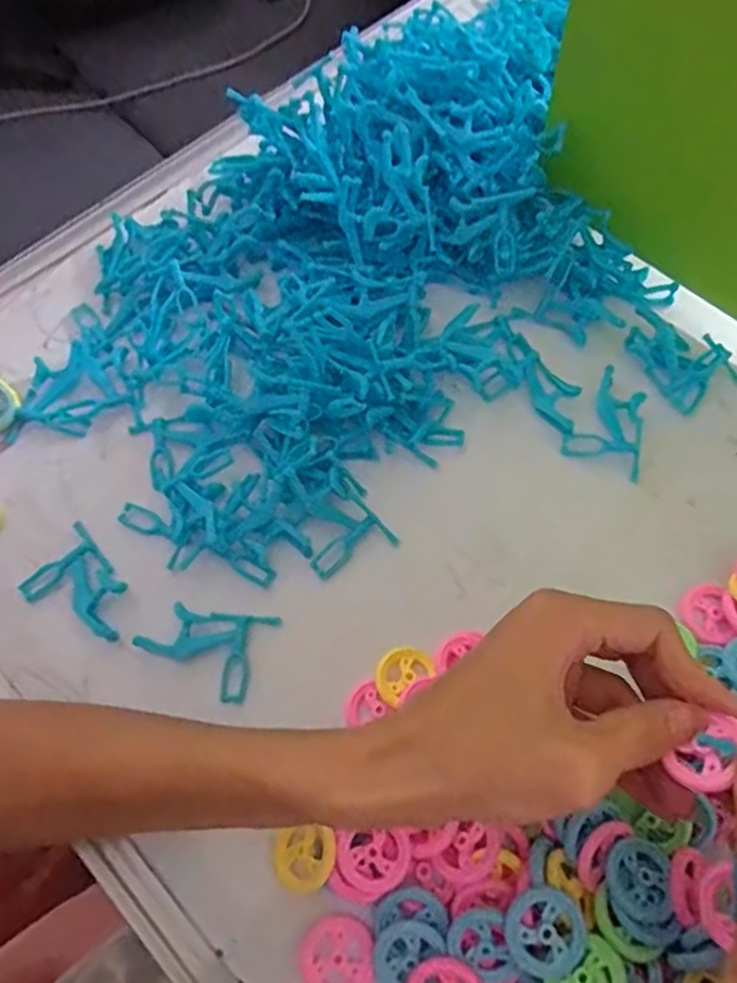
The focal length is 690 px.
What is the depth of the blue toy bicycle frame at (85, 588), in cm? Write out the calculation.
Edges: (37, 568), (116, 640)
Actual span: about 5.3 cm
Apparent span = sqrt((116 - 37)^2 + (640 - 568)^2) = 107 px
Depth = focal length * actual span / apparent span = 690 * 5.3 / 107 = 34.2 cm
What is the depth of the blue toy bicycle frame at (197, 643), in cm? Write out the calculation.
Edges: (133, 638), (246, 693)
Actual span: about 5.9 cm
Apparent span = sqrt((246 - 133)^2 + (693 - 638)^2) = 126 px
Depth = focal length * actual span / apparent span = 690 * 5.9 / 126 = 32.3 cm
